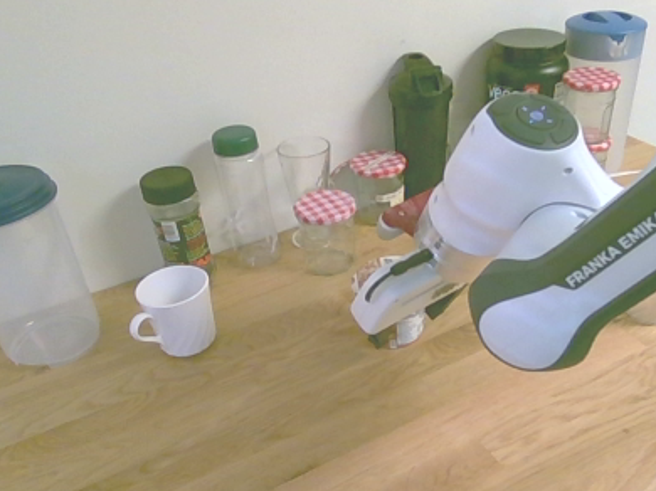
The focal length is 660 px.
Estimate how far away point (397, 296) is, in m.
0.604
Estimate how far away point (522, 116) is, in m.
0.497
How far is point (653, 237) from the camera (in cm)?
38.8
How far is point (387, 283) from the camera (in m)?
0.597
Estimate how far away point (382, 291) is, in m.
0.606
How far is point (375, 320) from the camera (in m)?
0.626
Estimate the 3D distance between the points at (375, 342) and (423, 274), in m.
0.158
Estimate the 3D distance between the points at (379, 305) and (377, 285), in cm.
2.9
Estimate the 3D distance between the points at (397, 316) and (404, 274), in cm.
6.4
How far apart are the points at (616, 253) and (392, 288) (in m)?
0.241
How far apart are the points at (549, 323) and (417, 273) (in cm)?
18.5
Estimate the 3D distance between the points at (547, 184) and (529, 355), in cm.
13.3
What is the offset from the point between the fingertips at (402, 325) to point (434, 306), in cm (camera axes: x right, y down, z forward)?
3.8, -2.2, 0.5
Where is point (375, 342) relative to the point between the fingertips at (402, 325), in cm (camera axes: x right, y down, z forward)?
-3.2, 1.8, -3.4
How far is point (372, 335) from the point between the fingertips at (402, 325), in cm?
5.2
